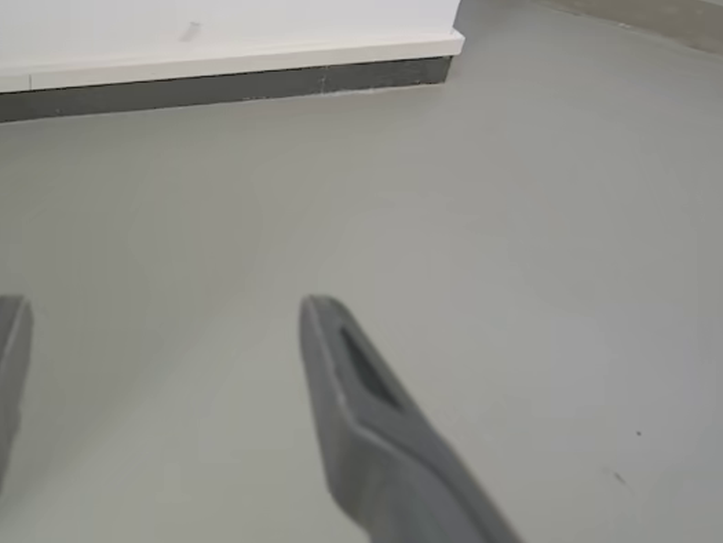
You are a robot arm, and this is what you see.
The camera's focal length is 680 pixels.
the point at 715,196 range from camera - 967 mm
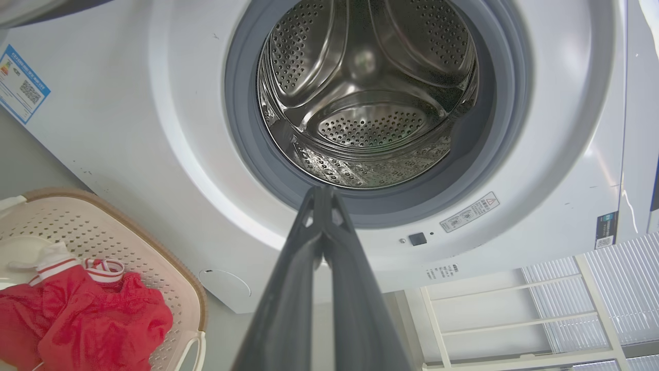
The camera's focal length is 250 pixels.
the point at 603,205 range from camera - 298 mm
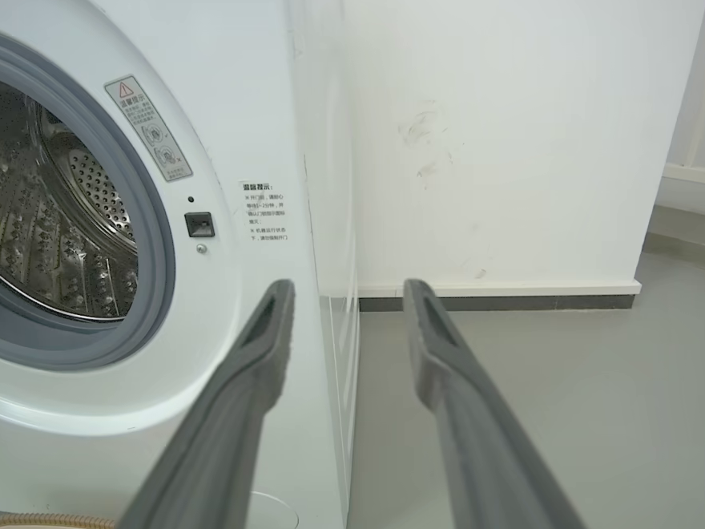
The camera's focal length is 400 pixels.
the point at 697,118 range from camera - 1225 mm
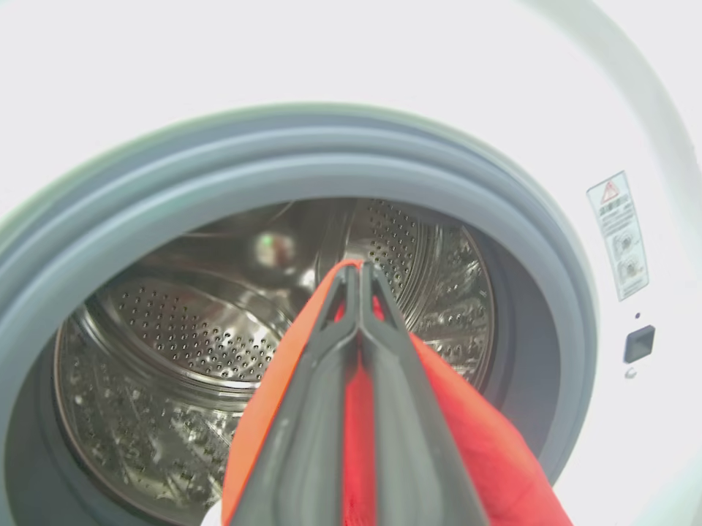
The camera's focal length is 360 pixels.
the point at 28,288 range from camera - 126 mm
